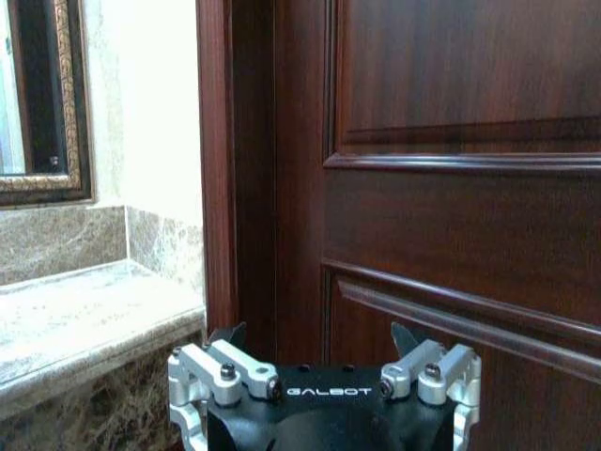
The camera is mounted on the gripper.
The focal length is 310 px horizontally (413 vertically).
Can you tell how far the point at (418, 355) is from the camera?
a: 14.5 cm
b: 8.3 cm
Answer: a
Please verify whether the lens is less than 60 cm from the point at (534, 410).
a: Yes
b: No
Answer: a
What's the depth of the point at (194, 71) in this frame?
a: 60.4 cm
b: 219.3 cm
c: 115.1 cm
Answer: a
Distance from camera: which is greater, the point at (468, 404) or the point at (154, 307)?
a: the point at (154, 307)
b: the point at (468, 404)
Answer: a
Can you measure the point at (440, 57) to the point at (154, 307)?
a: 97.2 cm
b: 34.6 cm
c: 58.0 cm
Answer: c
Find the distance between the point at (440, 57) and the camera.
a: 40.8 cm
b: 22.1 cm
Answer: a
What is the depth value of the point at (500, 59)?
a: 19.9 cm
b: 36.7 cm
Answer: b
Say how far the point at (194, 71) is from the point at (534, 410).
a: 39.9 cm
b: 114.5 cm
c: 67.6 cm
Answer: c
